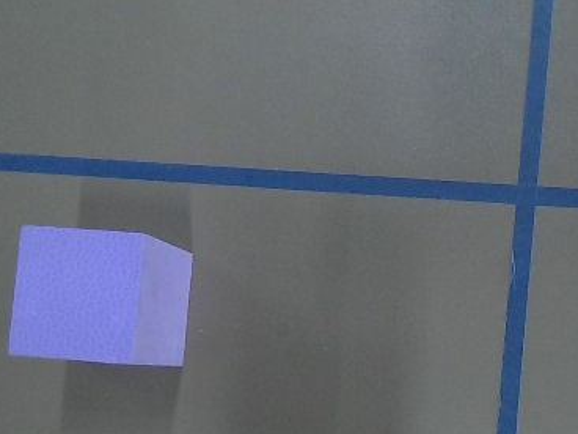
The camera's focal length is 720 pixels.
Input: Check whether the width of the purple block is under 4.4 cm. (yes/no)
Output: no
